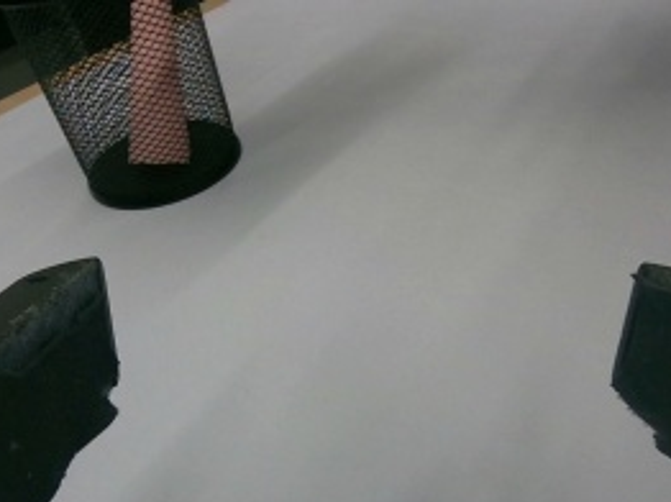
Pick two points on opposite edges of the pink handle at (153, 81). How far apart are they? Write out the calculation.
Physical size ~ 2.1 cm
Edges: (131, 81), (180, 81)
Size in the image = 180 - 131 = 49 px
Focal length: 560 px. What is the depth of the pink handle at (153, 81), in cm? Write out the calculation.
Depth = focal length * physical size / size in the image = 560 * 2.1 / 49 = 24.0 cm
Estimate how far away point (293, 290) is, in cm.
21.2
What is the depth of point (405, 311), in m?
0.196
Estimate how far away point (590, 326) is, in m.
0.178
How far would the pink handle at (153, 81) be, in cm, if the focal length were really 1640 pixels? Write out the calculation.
Depth = focal length * physical size / size in the image = 1640 * 2.1 / 49 = 70.3 cm
